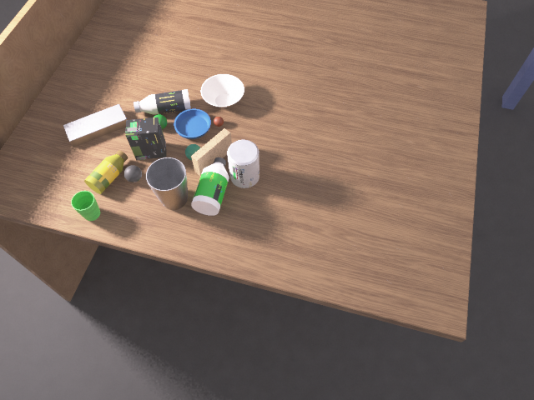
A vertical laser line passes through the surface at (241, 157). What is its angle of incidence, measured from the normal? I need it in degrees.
0°
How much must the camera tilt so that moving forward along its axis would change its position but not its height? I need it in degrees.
60°
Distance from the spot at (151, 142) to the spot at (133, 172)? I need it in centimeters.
8.4 centimetres
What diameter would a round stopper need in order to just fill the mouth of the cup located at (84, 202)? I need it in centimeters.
5.0 centimetres
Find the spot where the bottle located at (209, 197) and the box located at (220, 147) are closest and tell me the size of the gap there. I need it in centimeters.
0.7 centimetres
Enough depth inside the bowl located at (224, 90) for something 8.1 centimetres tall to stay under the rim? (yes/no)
no
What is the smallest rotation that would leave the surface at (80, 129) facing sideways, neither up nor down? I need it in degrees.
90°
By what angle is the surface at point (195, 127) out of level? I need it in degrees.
0°
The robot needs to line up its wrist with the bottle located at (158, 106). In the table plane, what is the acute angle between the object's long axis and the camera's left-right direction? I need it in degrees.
12°
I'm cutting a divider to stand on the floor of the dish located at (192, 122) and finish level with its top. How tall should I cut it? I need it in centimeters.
1.6 centimetres
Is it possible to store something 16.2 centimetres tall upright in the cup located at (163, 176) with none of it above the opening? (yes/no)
no
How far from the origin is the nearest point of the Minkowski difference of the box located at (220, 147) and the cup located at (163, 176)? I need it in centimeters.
4.6 centimetres
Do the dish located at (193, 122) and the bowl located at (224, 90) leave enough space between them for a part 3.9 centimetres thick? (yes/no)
no
